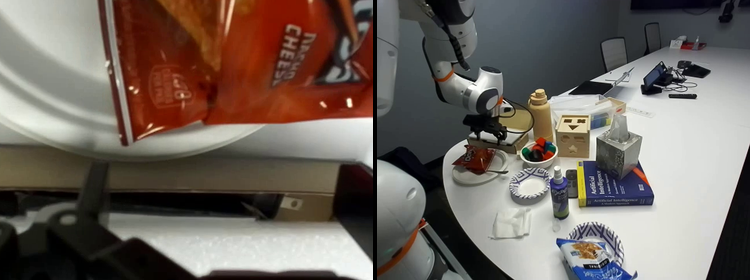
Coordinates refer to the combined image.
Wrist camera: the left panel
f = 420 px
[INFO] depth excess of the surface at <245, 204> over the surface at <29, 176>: 5.0 cm
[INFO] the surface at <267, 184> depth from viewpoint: 20.2 cm
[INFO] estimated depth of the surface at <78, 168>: 17.0 cm
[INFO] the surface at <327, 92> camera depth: 17.5 cm
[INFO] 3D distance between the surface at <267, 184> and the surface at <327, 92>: 5.2 cm
